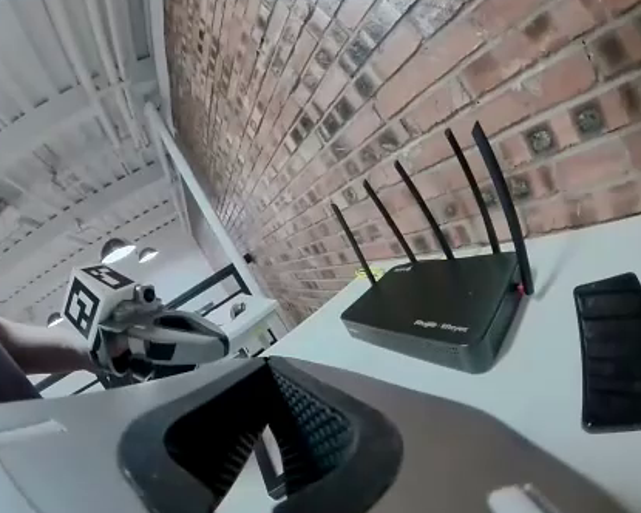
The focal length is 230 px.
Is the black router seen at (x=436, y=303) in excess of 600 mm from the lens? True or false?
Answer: False
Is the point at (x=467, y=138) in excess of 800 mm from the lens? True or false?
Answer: False
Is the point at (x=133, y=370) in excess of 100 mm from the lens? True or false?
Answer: True
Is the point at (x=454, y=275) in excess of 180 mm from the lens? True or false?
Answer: True
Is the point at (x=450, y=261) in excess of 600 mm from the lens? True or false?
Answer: False
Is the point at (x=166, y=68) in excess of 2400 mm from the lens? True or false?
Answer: False
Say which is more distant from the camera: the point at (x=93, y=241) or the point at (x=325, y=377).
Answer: The point at (x=93, y=241)
